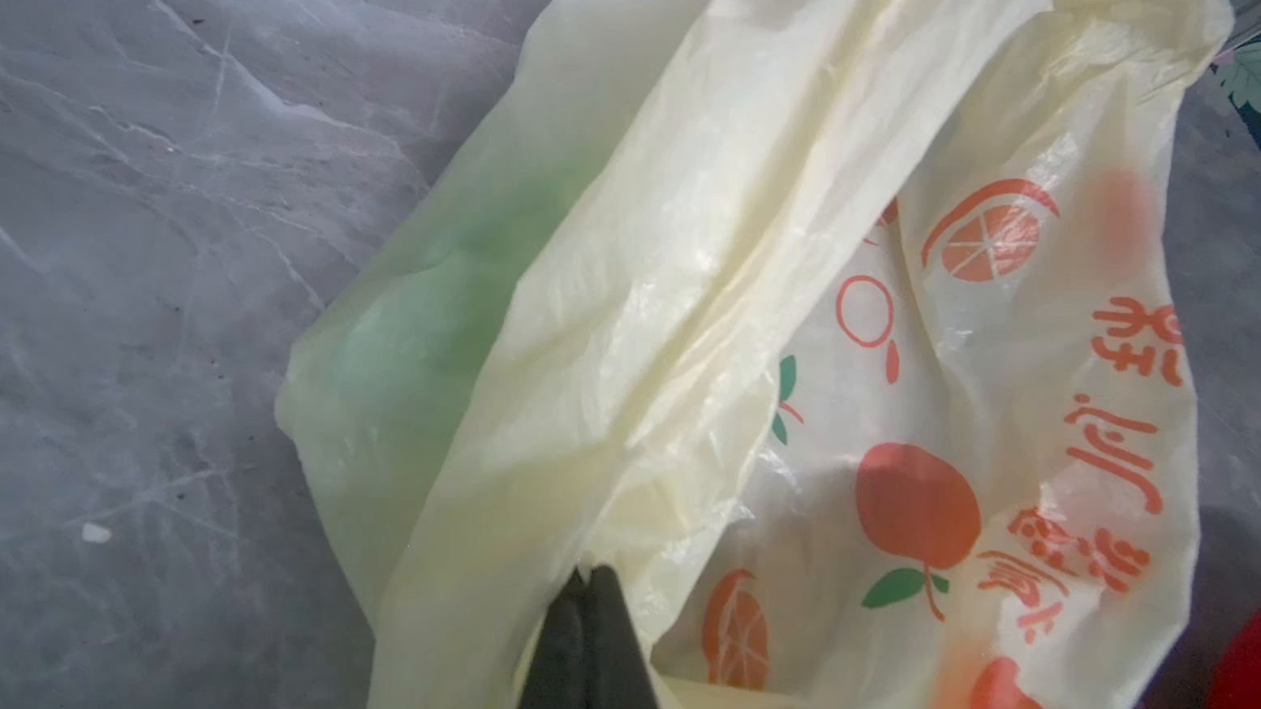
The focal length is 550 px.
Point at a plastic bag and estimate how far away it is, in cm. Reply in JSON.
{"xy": [923, 24], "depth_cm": 9.7}
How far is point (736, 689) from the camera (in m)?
0.146
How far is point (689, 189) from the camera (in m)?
0.081
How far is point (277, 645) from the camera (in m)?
0.130
